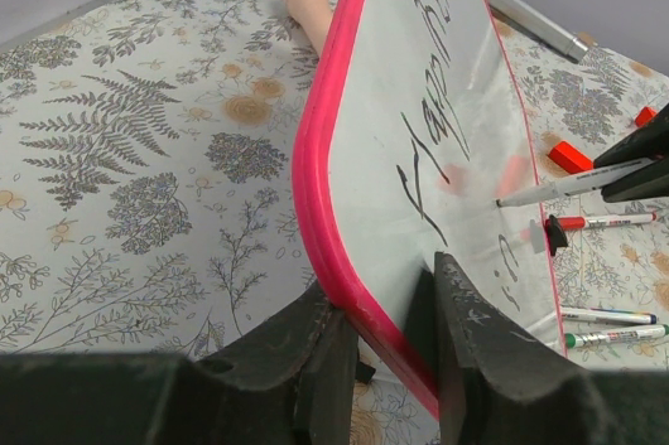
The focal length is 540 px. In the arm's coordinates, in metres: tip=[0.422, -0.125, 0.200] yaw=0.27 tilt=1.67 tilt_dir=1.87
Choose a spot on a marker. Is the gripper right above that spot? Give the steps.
Marker: at (590, 315)
Going straight down, the gripper lands at: (393, 266)
Error right in the image ≈ 0.212 m
Error up in the image ≈ 0.145 m, after correcting for the viewing angle (in raw pixels, the point is below the landing spot)
Image right, in the arm's axes = (cos(yaw), sin(yaw)) = (cos(0.27), sin(0.27)) = (0.964, 0.267)
Image up, in the arm's axes = (-sin(yaw), cos(yaw)) = (-0.267, 0.964)
Move = error right × image right + error up × image up = 0.212 × (0.964, 0.267) + 0.145 × (-0.267, 0.964) = (0.166, 0.196) m
Target = tip + move = (0.422, -0.125) + (0.166, 0.196) = (0.588, 0.071) m
Distance to move = √(0.166² + 0.196²) = 0.257 m
Lined up (within 0.02 m)? 0.257 ≥ 0.02, so no
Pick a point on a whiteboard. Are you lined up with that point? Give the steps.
Whiteboard: at (412, 143)
Going straight down, the gripper lands at: (393, 266)
Error right in the image ≈ 0.001 m
Error up in the image ≈ 0.038 m
Image right, in the arm's axes = (cos(yaw), sin(yaw)) = (cos(0.27), sin(0.27)) = (0.964, 0.267)
Image up, in the arm's axes = (-sin(yaw), cos(yaw)) = (-0.267, 0.964)
Move = error right × image right + error up × image up = 0.001 × (0.964, 0.267) + 0.038 × (-0.267, 0.964) = (-0.009, 0.037) m
Target = tip + move = (0.422, -0.125) + (-0.009, 0.037) = (0.413, -0.088) m
Distance to move = √((-0.009)² + 0.037²) = 0.038 m
Lined up (within 0.02 m)? 0.038 ≥ 0.02, so no
